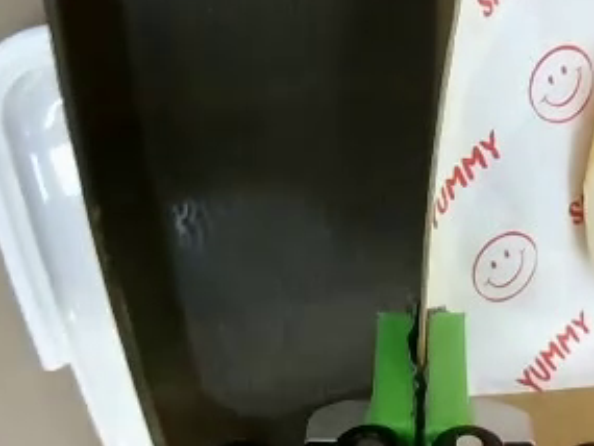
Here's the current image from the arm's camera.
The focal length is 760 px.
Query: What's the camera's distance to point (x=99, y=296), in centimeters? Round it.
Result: 42 cm
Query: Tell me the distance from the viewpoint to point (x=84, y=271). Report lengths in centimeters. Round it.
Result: 41 cm
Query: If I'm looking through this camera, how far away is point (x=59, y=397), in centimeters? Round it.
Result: 44 cm
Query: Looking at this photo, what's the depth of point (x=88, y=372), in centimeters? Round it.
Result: 42 cm
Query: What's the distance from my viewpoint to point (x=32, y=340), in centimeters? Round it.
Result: 43 cm
